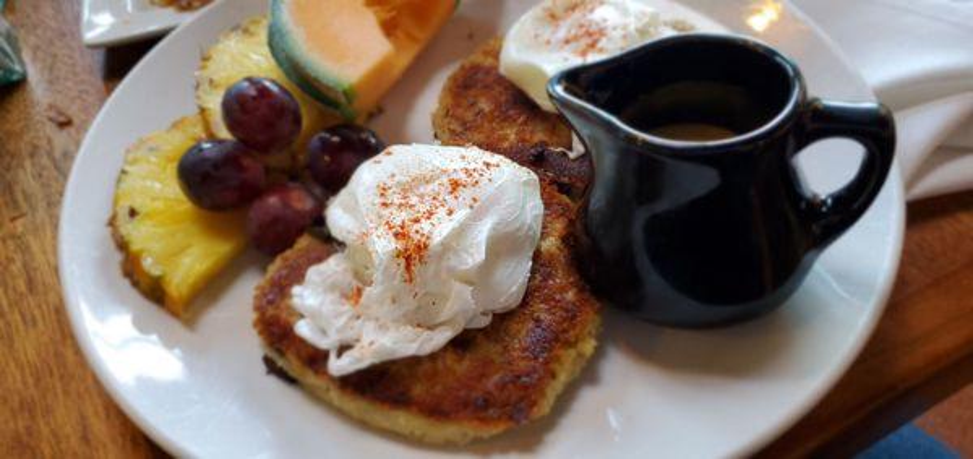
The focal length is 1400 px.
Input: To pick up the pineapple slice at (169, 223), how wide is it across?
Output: 1.6 in
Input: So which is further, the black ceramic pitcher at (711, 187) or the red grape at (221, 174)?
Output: The red grape.
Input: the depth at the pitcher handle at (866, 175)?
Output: 14.0 in from the camera.
